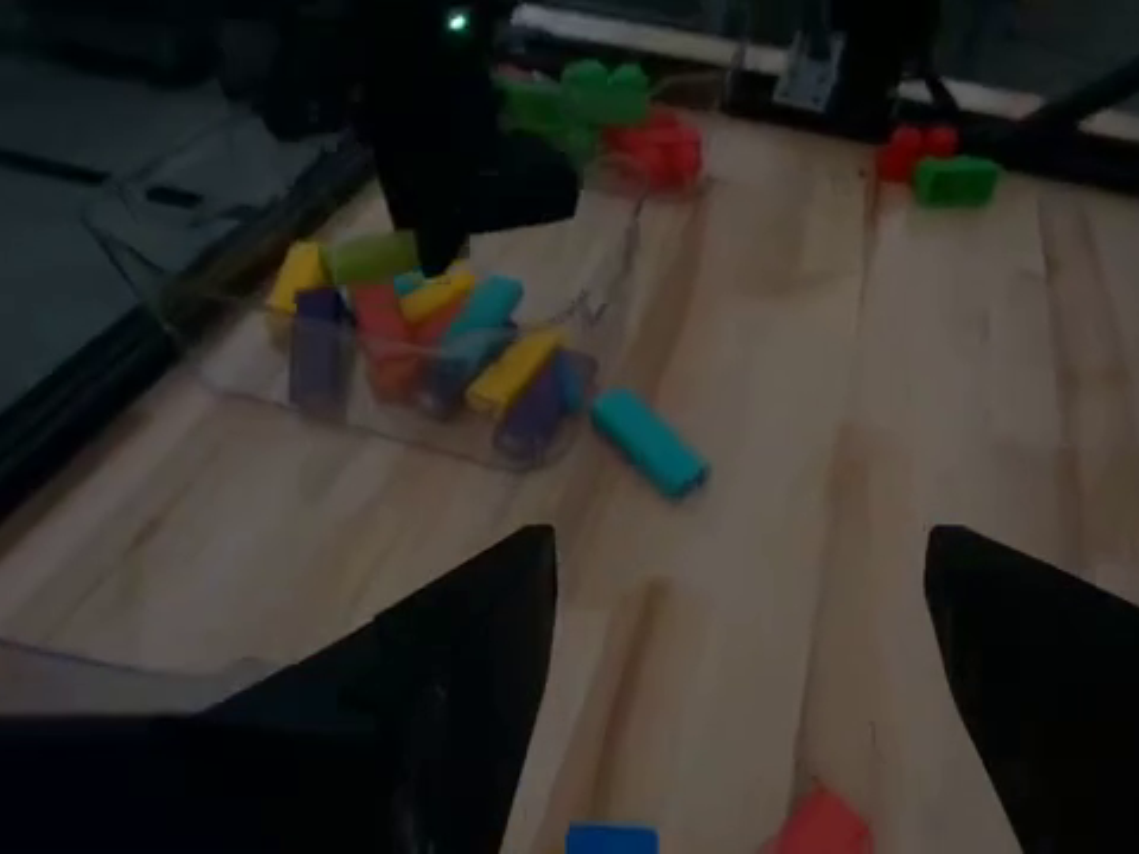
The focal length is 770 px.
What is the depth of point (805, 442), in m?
0.45
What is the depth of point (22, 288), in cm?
175.3
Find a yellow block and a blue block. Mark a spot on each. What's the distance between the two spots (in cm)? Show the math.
Yellow block: at (506, 375), depth ~ 41.9 cm
Blue block: at (627, 423), depth ~ 42.5 cm
Gap in the image plane ~ 7.1 cm
Depth gap = 42.5 - 41.9 = 0.6 cm
Total distance = sqrt(gap in the image plane**2 + depth gap**2) = sqrt(7.1**2 + 0.6**2) = 7.1 cm
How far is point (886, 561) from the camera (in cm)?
39.4
